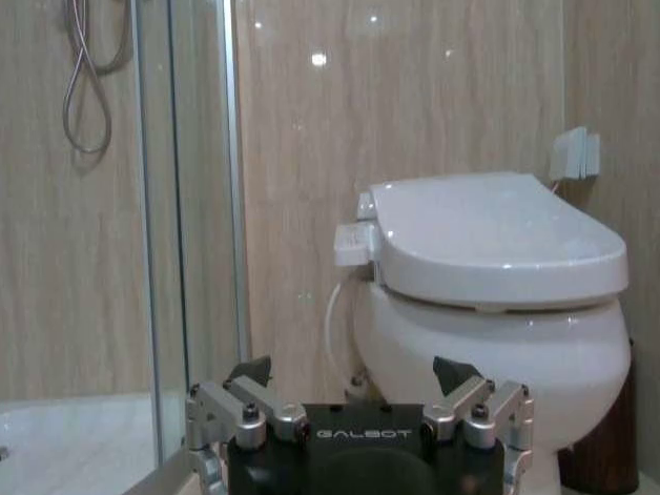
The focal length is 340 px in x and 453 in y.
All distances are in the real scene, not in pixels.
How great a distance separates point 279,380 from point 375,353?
0.599 meters

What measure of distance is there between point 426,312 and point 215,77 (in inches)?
36.98

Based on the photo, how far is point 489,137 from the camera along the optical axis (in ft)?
3.751

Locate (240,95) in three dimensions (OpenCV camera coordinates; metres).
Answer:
(-0.299, -0.382, 1.150)

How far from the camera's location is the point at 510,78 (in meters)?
1.139

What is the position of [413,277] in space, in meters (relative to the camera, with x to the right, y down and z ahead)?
(0.131, 0.035, 0.535)

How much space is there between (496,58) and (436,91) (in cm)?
21.8

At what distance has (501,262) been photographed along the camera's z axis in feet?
1.441

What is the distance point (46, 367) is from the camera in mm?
1162

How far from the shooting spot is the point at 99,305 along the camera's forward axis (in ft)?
3.794

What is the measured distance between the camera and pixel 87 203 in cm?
115.0

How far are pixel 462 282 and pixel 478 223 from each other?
0.505 ft

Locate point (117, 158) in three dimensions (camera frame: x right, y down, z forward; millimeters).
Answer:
(-707, -223, 1146)

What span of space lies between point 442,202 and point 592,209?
630 mm

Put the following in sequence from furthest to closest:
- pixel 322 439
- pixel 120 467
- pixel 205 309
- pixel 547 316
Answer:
pixel 205 309 → pixel 120 467 → pixel 547 316 → pixel 322 439

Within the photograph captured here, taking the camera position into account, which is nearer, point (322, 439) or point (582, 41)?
point (322, 439)

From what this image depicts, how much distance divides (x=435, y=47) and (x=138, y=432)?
131.2 cm

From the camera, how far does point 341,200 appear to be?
3.768ft

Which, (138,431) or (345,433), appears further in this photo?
(138,431)

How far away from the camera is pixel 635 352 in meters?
0.873

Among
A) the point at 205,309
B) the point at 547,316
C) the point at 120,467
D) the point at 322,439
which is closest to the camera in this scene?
the point at 322,439

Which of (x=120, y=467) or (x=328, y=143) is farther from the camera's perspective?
(x=328, y=143)

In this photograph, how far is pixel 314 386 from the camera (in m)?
1.156
